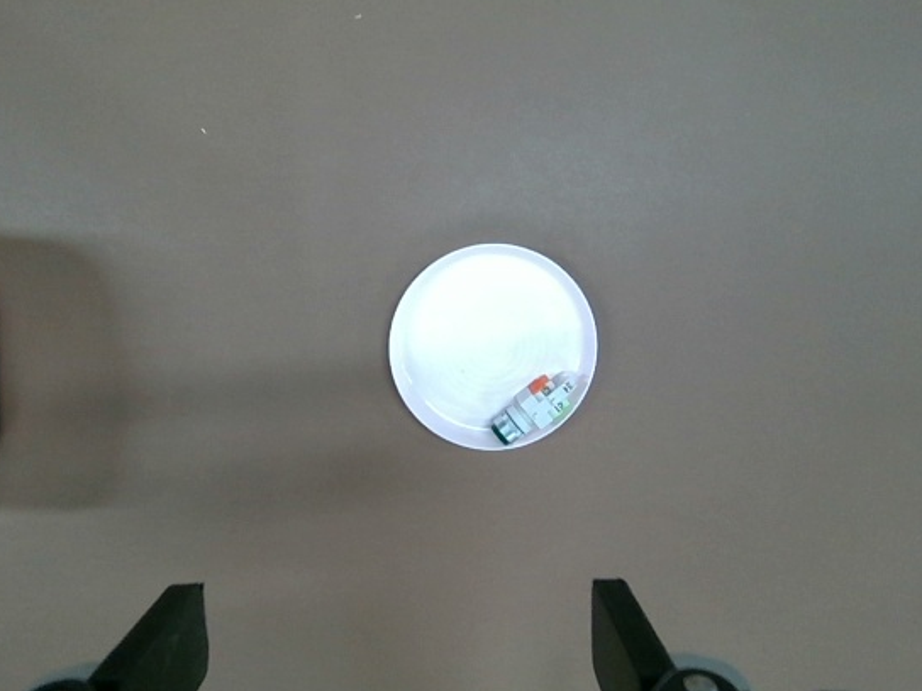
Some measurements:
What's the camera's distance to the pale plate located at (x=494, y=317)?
~59.4 centimeters
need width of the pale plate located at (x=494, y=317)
~18.5 centimeters
